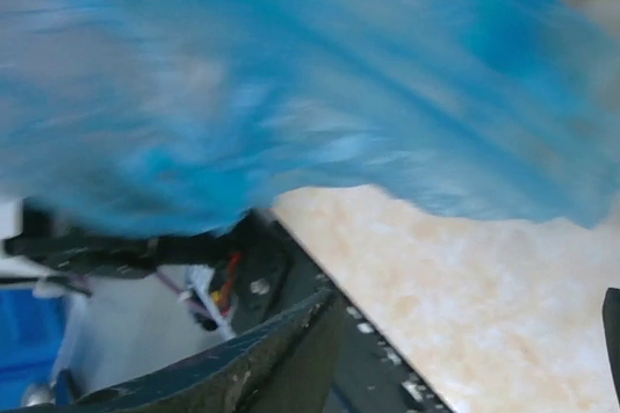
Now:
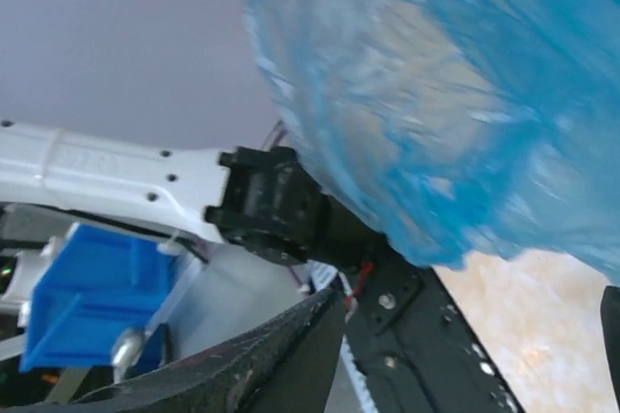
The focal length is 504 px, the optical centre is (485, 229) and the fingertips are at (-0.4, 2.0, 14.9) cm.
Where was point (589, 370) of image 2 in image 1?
[453, 304]
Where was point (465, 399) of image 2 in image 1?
[353, 365]
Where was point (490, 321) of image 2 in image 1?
[358, 280]
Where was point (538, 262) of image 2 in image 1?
[387, 207]
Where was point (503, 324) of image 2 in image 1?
[370, 279]
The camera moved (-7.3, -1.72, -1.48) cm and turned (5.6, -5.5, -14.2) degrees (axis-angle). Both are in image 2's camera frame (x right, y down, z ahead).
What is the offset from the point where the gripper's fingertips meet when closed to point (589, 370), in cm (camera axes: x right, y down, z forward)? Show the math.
In image 1: (453, 304)
Lens distortion: small
With the camera's turn undone = (453, 304) rotated by (-5.6, 5.5, 14.2) degrees = (477, 350)
Shift in x = 477 - 589 = -112 px
Pixels from centre = 477 - 485 = -8 px
Depth = (focal length * move right - pixels from centre * move ahead) / shift = (504 * (-7.3) - (-8) * (-1.48)) / (-112) = (-3679.2 - 11.84) / (-112) = -3691.04 / (-112) = 33.0 cm
Right of the camera = (x - centre x) * depth / focal length = (589 - 485) * 33.0 / 504 = 6.8 cm
Down from the camera = (y - centre y) * depth / focal length = (370 - 229) * 33.0 / 504 = 9.2 cm
From the fingertips = (right, down, depth) - fingertips = (6.8, 9.2, 33.0) - (-0.4, 2.0, 14.9) = (7.2, 7.2, 18.1) cm
Would closing now pinch that exact spot? no
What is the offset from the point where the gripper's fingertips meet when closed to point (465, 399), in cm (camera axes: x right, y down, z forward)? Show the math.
In image 1: (353, 365)
Lens distortion: small
With the camera's turn undone = (353, 365) rotated by (-5.6, 5.5, 14.2) degrees = (365, 384)
Shift in x = 365 - 465 = -100 px
Pixels from centre = 365 - 485 = -120 px
Depth = (focal length * move right - pixels from centre * move ahead) / shift = (504 * (-7.3) - (-120) * (-1.48)) / (-100) = (-3679.2 - 177.6) / (-100) = -3856.8 / (-100) = 38.6 cm
Right of the camera = (x - centre x) * depth / focal length = (465 - 485) * 38.6 / 504 = -1.5 cm
Down from the camera = (y - centre y) * depth / focal length = (399 - 229) * 38.6 / 504 = 13.0 cm
From the fingertips = (right, down, depth) - fingertips = (-1.5, 13.0, 38.6) - (-0.4, 2.0, 14.9) = (-1.1, 11.0, 23.7) cm
Would closing now pinch that exact spot? no
